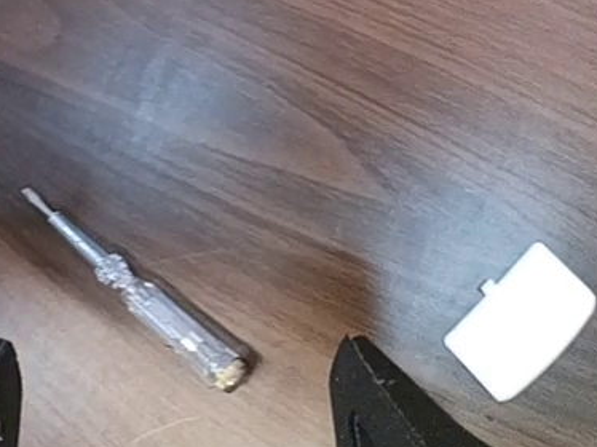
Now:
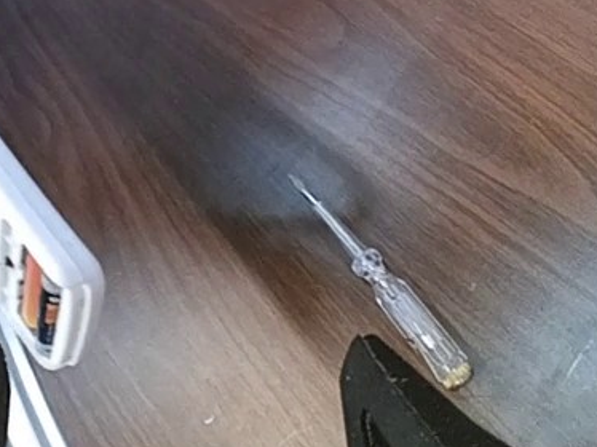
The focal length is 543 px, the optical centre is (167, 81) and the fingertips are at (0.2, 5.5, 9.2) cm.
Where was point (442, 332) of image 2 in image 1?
[202, 333]
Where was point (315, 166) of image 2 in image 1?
[47, 175]
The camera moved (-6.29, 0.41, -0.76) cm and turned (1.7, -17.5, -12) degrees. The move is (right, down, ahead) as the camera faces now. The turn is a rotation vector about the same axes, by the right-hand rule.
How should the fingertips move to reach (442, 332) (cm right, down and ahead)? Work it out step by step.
Same point in image 1: (202, 333)
Lens distortion: too large to triangulate
Depth by eye ≈ 18.3 cm
Right of the camera ≈ 11.1 cm
Down from the camera ≈ 10.2 cm
Offset = (right, down, depth) - fingertips = (11.1, 10.2, 18.3) - (0.2, 5.5, 9.2) = (10.9, 4.7, 9.1) cm
Between the fingers? no
